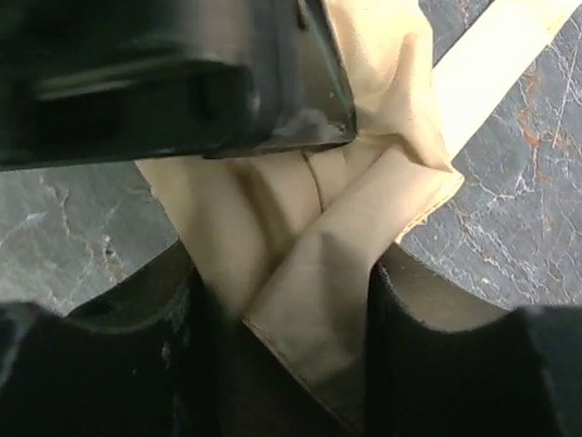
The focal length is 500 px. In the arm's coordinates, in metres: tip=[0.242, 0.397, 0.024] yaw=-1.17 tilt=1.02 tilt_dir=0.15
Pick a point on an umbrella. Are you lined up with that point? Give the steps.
Umbrella: at (379, 39)
Spot straight below the gripper: (270, 212)
Offset right in the picture ≈ 0.007 m
Offset up in the picture ≈ 0.042 m
Picture right, in the arm's axes = (cos(yaw), sin(yaw)) = (cos(-1.17), sin(-1.17)) = (0.390, -0.921)
Picture up, in the arm's axes = (-sin(yaw), cos(yaw)) = (0.921, 0.390)
Move = offset right × picture right + offset up × picture up = 0.007 × (0.390, -0.921) + 0.042 × (0.921, 0.390) = (0.041, 0.010) m
New position = tip + move = (0.242, 0.397) + (0.041, 0.010) = (0.283, 0.407) m
Distance to move = √(0.041² + 0.010²) = 0.042 m
Lined up (within 0.02 m)? 0.042 ≥ 0.02, so no
